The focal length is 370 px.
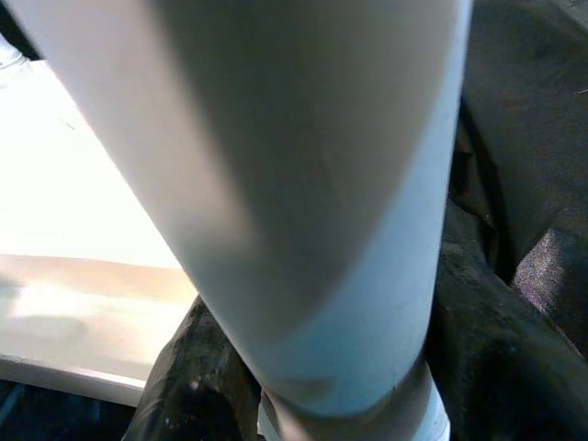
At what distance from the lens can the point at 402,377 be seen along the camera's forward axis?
0.206 ft

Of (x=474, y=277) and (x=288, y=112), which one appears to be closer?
(x=288, y=112)

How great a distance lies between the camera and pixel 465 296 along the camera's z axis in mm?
61

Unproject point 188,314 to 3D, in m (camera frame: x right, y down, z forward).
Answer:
(-0.020, 0.019, 0.070)

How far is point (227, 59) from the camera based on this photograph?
1.58 inches

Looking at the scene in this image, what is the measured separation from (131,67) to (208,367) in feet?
0.145

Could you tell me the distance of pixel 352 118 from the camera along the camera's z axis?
1.76 inches

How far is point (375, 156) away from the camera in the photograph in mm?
48

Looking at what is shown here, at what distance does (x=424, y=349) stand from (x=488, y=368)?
0.012m

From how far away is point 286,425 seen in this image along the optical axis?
70 mm

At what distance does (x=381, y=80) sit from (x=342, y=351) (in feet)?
0.123

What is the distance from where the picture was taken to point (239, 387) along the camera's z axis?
6.1cm

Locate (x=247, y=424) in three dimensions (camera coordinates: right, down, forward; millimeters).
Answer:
(-8, 35, 62)

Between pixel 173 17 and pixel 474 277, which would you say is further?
pixel 474 277

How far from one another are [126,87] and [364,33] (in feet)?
0.092

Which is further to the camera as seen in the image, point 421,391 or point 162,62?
point 421,391

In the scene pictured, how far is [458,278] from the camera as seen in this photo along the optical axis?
64 mm

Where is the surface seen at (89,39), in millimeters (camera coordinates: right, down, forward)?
(-23, -20, 41)

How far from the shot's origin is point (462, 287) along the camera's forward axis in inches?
2.46

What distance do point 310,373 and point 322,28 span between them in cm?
4.7
